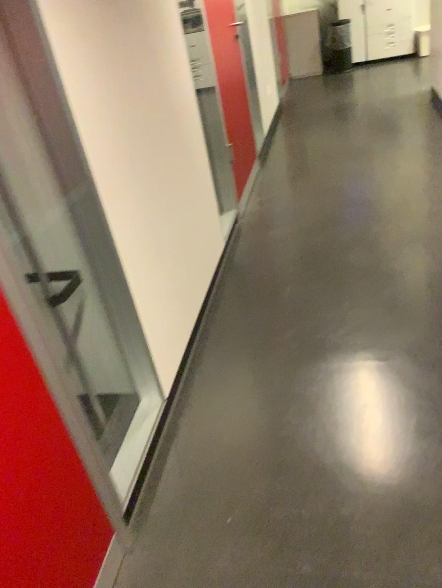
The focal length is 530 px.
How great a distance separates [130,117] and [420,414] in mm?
1424

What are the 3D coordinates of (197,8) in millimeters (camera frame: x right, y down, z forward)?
(-136, -1676, 3055)

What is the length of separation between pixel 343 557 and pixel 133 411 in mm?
833

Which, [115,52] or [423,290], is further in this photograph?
[423,290]

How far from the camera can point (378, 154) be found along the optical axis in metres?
3.96

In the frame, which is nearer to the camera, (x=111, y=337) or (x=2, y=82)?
(x=2, y=82)

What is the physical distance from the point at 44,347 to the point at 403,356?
4.58 ft

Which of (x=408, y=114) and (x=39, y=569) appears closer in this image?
(x=39, y=569)

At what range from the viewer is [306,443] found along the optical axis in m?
1.76

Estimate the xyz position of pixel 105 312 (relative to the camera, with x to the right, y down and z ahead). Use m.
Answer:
(-0.37, 0.06, 1.71)

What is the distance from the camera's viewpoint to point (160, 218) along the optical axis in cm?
209

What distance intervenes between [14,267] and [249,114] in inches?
153

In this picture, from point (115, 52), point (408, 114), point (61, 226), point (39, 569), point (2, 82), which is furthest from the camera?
point (408, 114)

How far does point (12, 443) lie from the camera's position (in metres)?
1.08

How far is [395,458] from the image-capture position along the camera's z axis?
5.39 feet

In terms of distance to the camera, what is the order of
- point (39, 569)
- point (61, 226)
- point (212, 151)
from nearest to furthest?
point (39, 569) < point (61, 226) < point (212, 151)

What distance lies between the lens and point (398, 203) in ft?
10.4

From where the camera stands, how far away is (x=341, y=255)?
2.77m

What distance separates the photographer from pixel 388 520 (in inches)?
58.2

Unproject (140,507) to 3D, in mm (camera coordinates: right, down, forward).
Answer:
(-252, 671, 1658)

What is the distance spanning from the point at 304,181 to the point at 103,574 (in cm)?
298

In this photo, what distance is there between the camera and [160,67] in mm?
2210

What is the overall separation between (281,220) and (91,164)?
1.94m
